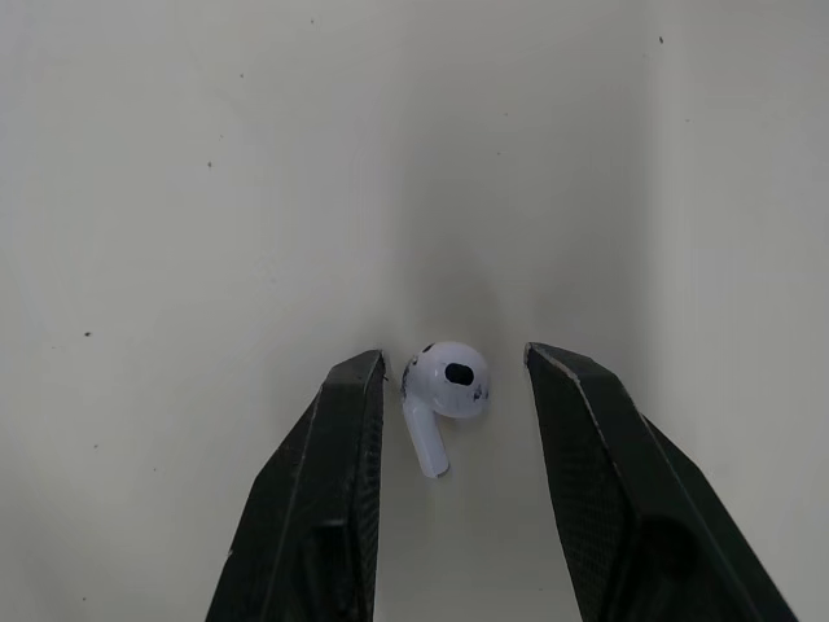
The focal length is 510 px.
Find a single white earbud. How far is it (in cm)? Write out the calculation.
Pixel: (447, 381)
Opposite edges: (403, 410), (483, 410)
Size in the image = 483 - 403 = 80 px
Actual size ≈ 1.6 cm
Distance from the camera = focal length × actual size / size in the image = 510 × 1.6 / 80 = 10.2 cm
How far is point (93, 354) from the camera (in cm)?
9.8
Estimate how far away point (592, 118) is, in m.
0.10
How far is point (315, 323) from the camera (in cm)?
10.1
